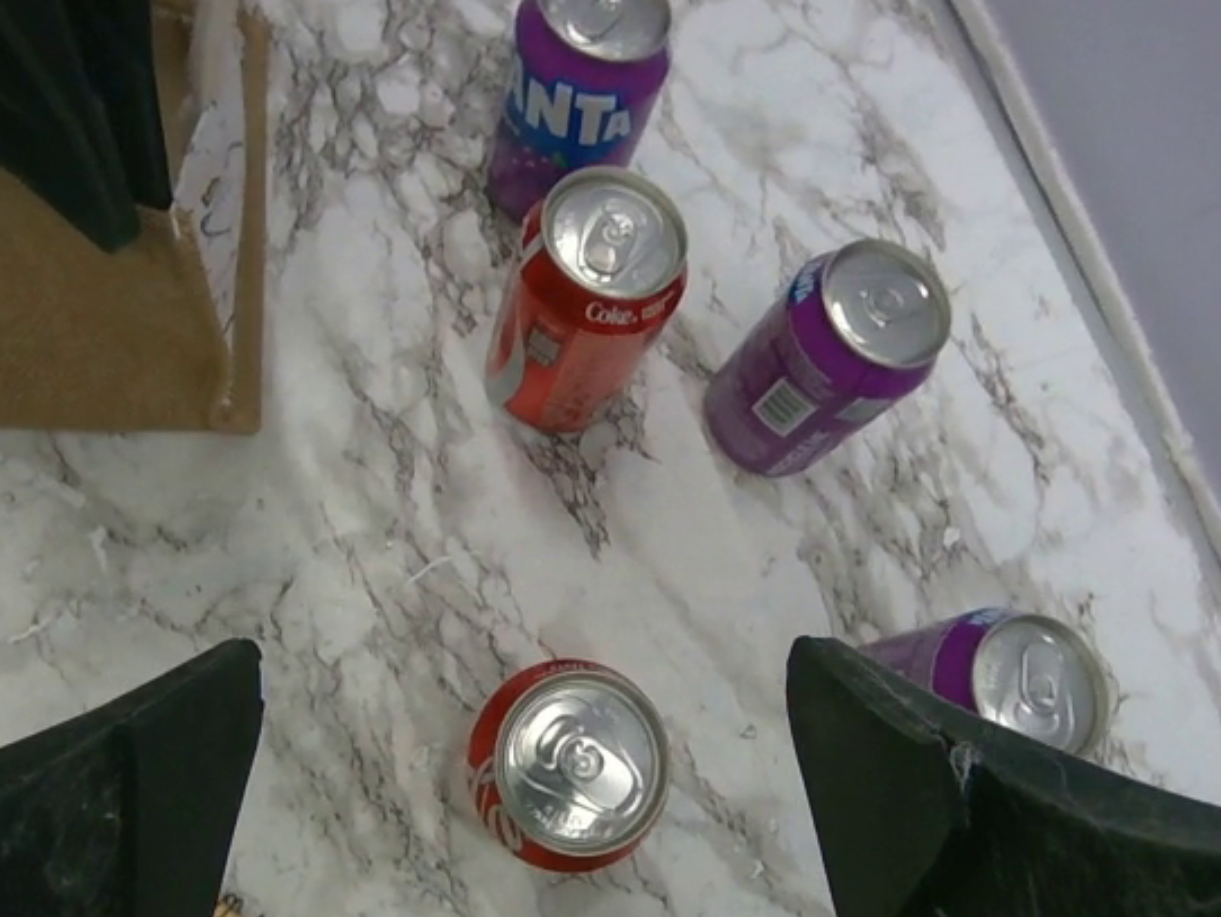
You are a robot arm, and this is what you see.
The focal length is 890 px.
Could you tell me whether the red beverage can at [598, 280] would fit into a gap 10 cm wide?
Yep.
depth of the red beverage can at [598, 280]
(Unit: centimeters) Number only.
30.9
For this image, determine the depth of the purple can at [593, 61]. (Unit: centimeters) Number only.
33.7
